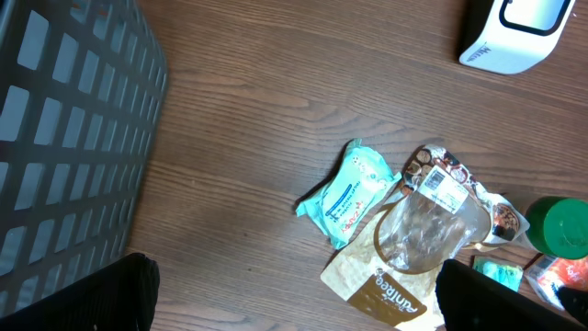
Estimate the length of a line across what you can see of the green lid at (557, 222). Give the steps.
Real size ≈ 6.2 cm
Opposite edges: (557, 197), (557, 256)
Size in pixels = 256 - 197 = 59 px
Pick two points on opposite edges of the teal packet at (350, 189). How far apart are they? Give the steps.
Real size ≈ 11.6 cm
Opposite edges: (319, 228), (379, 155)
Size in pixels = √((379 - 319)² + (228 - 155)²) = 94 px
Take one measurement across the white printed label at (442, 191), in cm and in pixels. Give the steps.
Real size ≈ 3.6 cm
Opposite edges: (435, 202), (452, 178)
Size in pixels = √((452 - 435)² + (202 - 178)²) = 29 px
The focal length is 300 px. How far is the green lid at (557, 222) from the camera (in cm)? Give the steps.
Distance = focal length × real size / size in pixels = 300 × 6.2 / 59 = 31.5 cm
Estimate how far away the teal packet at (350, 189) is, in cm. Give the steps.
Distance = focal length × real size / size in pixels = 300 × 11.6 / 94 = 37.0 cm
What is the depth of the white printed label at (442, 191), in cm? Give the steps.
Distance = focal length × real size / size in pixels = 300 × 3.6 / 29 = 37.2 cm
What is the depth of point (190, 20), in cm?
38.0
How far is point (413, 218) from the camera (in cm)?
36.3
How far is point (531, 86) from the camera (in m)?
0.407
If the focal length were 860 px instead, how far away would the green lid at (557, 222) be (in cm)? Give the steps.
Distance = focal length × real size / size in pixels = 860 × 6.2 / 59 = 90.4 cm
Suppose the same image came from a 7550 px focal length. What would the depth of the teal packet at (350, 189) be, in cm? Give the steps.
Distance = focal length × real size / size in pixels = 7550 × 11.6 / 94 = 931.7 cm
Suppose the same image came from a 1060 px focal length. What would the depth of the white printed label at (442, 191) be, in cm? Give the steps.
Distance = focal length × real size / size in pixels = 1060 × 3.6 / 29 = 131.6 cm
